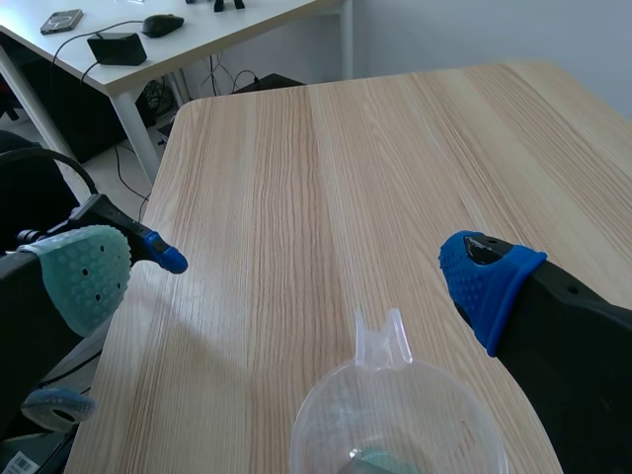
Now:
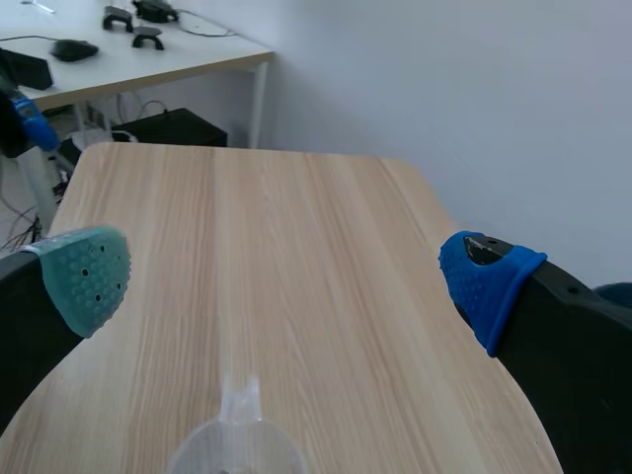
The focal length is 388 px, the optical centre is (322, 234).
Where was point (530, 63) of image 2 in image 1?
out of view
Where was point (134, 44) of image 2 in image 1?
[216, 9]
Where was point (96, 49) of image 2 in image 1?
[182, 20]
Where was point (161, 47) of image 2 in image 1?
[241, 6]
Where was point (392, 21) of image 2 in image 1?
out of view
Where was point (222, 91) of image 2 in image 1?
[309, 46]
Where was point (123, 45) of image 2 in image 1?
[207, 13]
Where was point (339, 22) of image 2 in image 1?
out of view
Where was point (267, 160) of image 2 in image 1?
[367, 88]
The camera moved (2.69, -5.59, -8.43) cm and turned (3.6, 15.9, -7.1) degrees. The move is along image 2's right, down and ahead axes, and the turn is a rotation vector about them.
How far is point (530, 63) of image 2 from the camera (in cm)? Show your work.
Same point in image 1: out of view, so can't triangulate
Depth by eye ≈ 63.6 cm
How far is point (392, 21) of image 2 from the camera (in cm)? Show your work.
Same point in image 1: out of view, so can't triangulate
Depth by eye ≈ 77.4 cm
